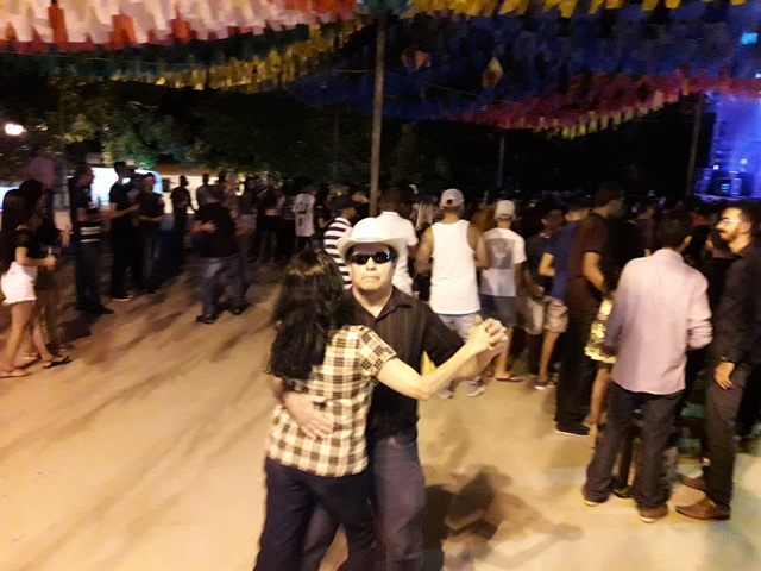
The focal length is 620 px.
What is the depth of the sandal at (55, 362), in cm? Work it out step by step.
Endpoints: (42, 364), (70, 357)
True size ≈ 25.1 cm
Size in the image = √((70 − 42)² + (364 − 357)²) = 29 px
Distance from the camera = focal length × true size ÷ size in the image = 620 × 25.1 ÷ 29 = 536.6 cm
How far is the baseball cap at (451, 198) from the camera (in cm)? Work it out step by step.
Endpoints: (440, 198), (464, 198)
True size ≈ 19.7 cm
Size in the image = 464 − 440 = 24 px
Distance from the camera = focal length × true size ÷ size in the image = 620 × 19.7 ÷ 24 = 508.9 cm
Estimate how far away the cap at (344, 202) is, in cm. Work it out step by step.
Endpoints: (333, 208), (355, 202)
True size ≈ 20.9 cm
Size in the image = √((355 − 333)² + (208 − 202)²) = 23 px
Distance from the camera = focal length × true size ÷ size in the image = 620 × 20.9 ÷ 23 = 563.4 cm
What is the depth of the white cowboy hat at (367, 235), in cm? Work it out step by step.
Endpoints: (337, 242), (406, 241)
True size ≈ 24.7 cm
Size in the image = √((406 − 337)² + (242 − 241)²) = 69 px
Distance from the camera = focal length × true size ÷ size in the image = 620 × 24.7 ÷ 69 = 221.9 cm
